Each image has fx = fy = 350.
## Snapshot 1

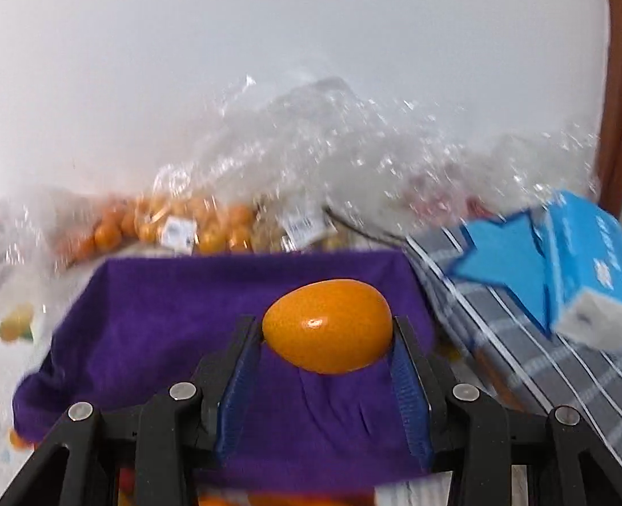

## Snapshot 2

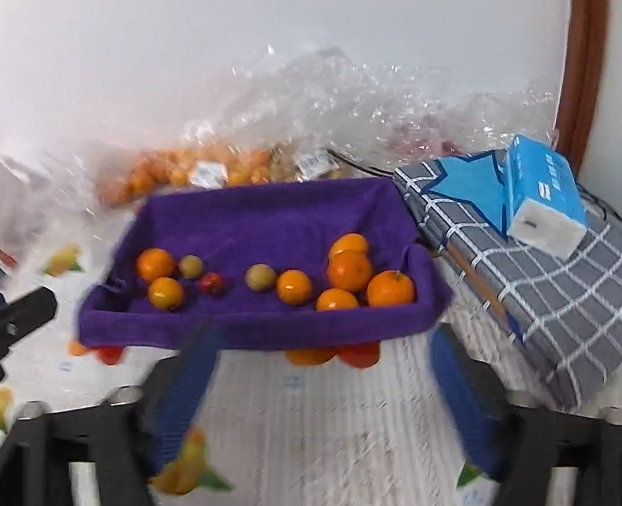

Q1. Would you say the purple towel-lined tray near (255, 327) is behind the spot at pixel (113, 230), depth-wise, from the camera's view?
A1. No.

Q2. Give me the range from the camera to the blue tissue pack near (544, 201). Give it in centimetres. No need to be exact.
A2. Roughly 30 centimeters.

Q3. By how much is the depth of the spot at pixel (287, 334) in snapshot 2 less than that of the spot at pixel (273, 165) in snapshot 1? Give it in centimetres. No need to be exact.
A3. 13 centimeters.

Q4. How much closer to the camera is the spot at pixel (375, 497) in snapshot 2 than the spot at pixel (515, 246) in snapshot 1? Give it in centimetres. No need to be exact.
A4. 11 centimeters.

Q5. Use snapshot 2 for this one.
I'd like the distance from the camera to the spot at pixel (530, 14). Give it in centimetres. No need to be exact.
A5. Roughly 40 centimeters.

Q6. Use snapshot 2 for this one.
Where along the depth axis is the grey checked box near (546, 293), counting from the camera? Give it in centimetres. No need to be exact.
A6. Roughly 28 centimeters.

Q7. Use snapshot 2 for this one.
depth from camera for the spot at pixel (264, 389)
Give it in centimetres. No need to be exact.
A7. Roughly 27 centimeters.

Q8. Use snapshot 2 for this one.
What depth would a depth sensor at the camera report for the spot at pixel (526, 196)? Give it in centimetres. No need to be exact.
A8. Roughly 31 centimeters.

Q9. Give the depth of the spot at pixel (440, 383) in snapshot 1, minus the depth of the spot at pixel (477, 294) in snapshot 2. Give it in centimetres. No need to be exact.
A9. -23 centimeters.

